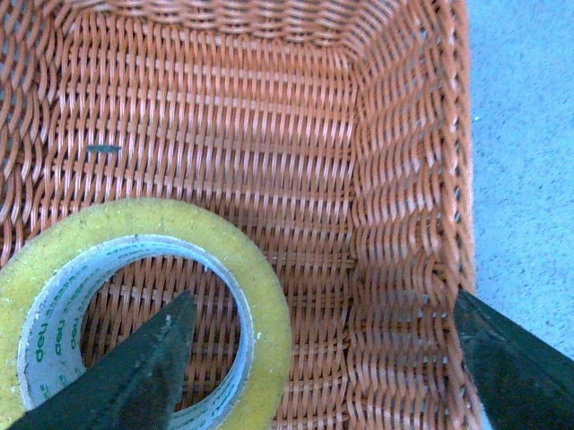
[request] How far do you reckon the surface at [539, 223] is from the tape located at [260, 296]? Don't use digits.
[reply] Twenty-one centimetres.
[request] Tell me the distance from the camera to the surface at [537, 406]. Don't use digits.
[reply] Seven centimetres.
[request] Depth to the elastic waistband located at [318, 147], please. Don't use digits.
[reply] No elastic waistband in this image.
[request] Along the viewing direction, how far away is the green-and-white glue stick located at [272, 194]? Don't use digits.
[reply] Not in the image.
